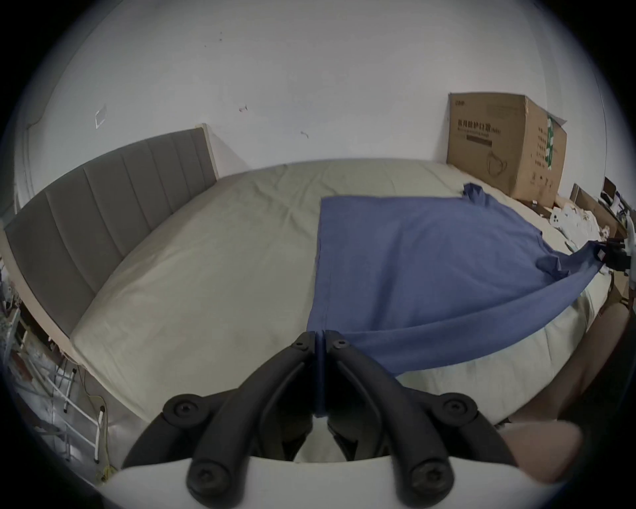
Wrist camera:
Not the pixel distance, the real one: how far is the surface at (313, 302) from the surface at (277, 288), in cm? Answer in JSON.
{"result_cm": 5.9}

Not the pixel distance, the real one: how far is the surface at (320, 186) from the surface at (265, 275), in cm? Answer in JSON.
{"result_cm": 41.2}

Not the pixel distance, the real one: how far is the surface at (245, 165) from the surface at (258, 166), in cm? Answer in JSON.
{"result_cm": 8.6}

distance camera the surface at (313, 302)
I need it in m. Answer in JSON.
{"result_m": 0.229}

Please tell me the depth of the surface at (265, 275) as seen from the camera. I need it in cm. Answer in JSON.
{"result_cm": 27.8}

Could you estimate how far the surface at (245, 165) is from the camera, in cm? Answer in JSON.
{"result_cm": 103.4}

